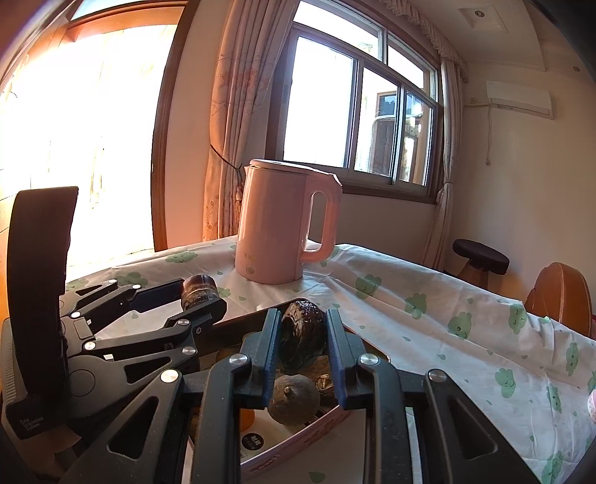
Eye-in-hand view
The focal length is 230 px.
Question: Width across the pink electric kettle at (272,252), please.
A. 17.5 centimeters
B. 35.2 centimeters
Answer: A

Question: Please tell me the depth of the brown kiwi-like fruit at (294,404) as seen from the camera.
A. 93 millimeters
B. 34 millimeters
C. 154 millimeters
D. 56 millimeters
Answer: C

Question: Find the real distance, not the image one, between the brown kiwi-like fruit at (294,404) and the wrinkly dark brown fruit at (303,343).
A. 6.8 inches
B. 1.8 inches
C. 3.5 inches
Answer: C

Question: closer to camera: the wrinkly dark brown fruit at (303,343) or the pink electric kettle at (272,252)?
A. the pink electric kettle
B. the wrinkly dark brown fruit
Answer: B

